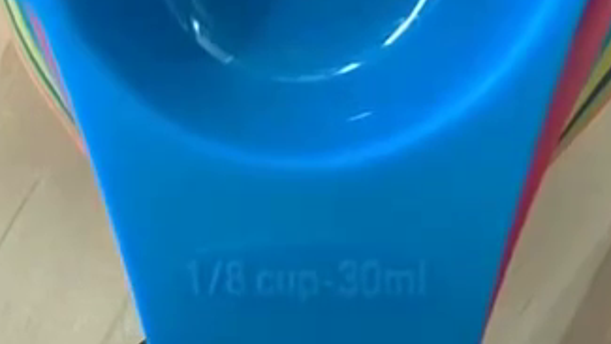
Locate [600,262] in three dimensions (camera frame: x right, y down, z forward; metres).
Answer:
(0.065, 0.020, 0.141)

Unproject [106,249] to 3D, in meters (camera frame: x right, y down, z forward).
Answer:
(-0.046, 0.018, 0.136)

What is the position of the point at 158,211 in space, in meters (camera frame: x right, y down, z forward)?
(-0.015, 0.004, 0.060)

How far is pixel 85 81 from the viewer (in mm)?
55

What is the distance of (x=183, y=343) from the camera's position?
0.06 meters

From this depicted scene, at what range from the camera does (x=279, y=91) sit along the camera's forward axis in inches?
2.56

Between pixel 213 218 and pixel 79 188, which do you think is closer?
pixel 213 218

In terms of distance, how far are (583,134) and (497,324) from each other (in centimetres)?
4.6

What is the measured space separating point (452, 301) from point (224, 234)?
0.02m

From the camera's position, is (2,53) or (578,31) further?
(2,53)

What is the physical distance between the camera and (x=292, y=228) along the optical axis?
0.06m

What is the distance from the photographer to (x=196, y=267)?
0.201ft

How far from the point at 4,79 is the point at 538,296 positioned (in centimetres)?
12.8

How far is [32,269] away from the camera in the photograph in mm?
136

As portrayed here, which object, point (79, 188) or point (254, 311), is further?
point (79, 188)

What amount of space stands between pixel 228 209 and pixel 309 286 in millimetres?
12

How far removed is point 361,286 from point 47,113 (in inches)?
3.79

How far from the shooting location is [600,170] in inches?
5.42

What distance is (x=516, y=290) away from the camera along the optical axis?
141mm

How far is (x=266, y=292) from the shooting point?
6.2 cm
